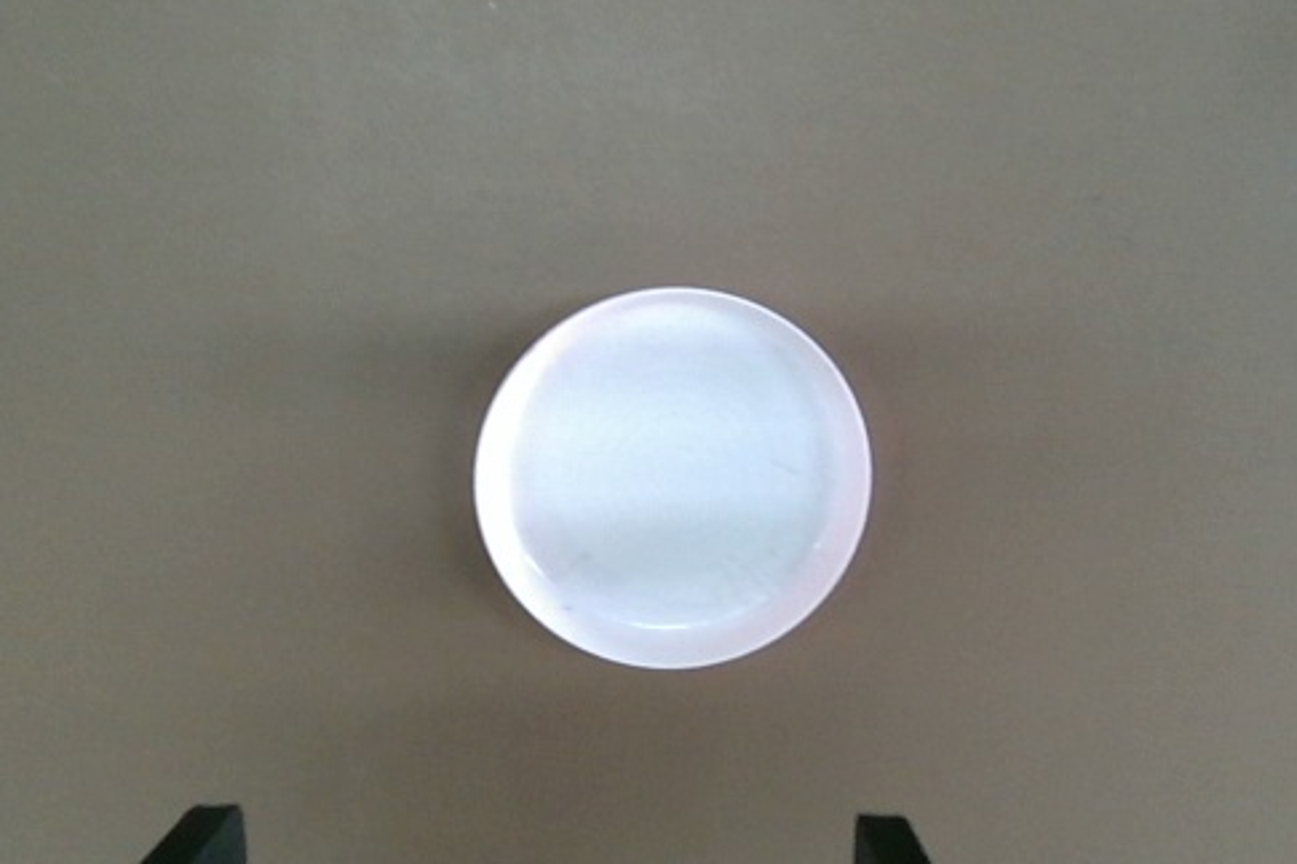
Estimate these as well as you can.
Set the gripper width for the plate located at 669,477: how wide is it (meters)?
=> 0.19 m
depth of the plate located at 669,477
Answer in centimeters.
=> 50 cm
